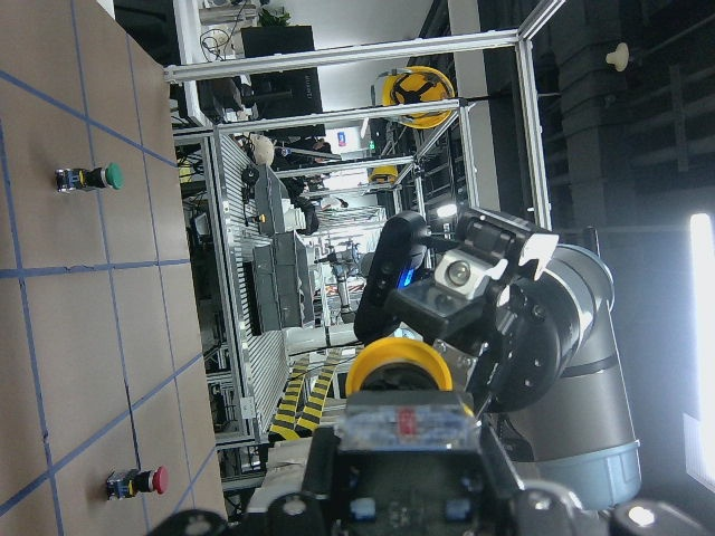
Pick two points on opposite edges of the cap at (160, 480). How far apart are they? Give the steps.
Actual size ≈ 4.0 cm
Endpoints: (160, 466), (160, 494)
Apparent size = 494 - 466 = 28 px
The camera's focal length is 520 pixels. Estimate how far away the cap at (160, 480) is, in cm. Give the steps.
Distance = focal length × actual size / apparent size = 520 × 4.0 / 28 = 74.3 cm
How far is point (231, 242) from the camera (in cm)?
200.1
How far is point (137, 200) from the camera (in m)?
1.019
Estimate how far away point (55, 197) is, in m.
0.707
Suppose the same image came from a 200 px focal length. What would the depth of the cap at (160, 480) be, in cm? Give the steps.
Distance = focal length × actual size / apparent size = 200 × 4.0 / 28 = 28.6 cm
